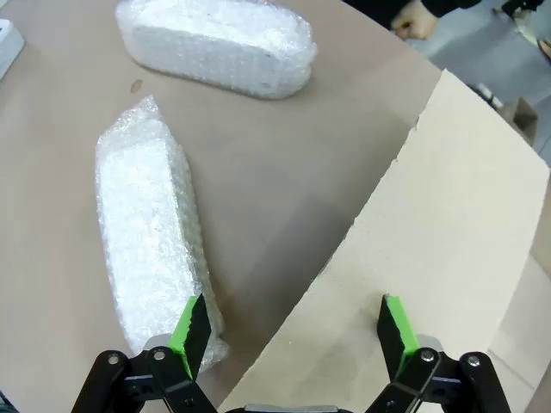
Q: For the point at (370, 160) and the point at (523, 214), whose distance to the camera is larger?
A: the point at (370, 160)
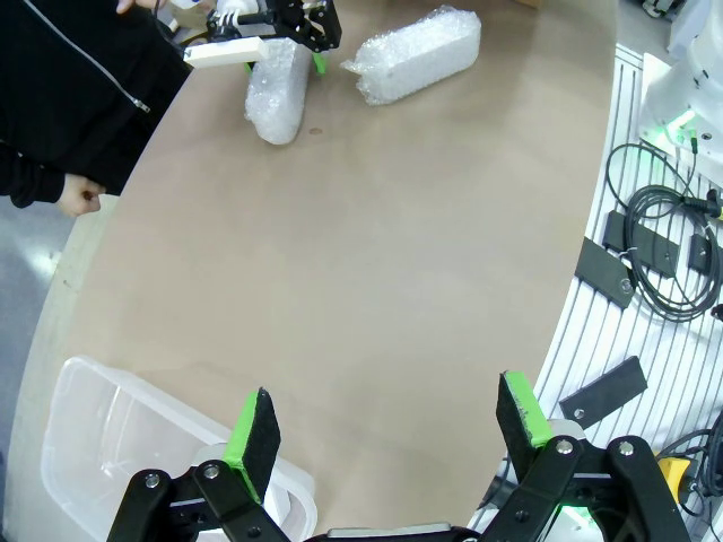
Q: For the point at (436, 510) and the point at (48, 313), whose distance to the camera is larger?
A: the point at (48, 313)
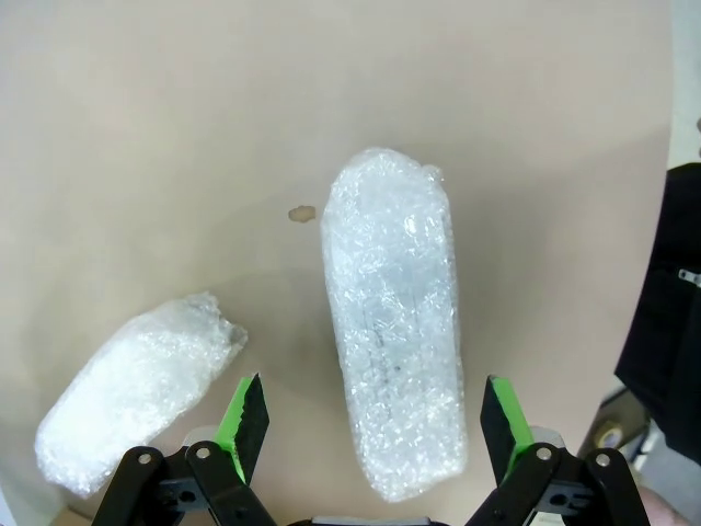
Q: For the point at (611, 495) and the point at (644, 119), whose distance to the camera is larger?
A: the point at (644, 119)
